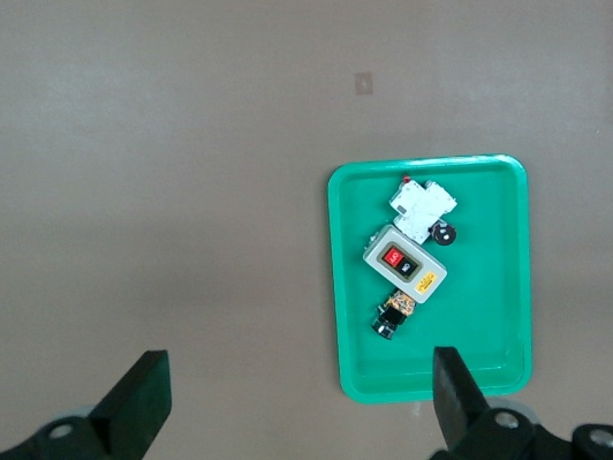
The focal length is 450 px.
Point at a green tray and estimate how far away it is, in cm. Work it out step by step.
Pixel: (478, 313)
Endpoints: (335, 284), (529, 273)
Apparent size = sqrt((529 - 335)^2 + (284 - 273)^2) = 194 px
Physical size: about 26.5 cm
Distance = focal length * physical size / apparent size = 450 * 26.5 / 194 = 61.5 cm
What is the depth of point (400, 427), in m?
0.641
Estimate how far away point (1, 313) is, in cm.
62.6
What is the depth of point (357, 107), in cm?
60.3
